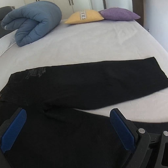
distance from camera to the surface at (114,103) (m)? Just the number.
0.257
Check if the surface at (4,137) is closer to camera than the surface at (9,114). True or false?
true
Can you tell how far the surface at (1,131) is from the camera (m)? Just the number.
0.058
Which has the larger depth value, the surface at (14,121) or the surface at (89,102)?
surface at (89,102)
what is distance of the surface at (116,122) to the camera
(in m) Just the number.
0.102
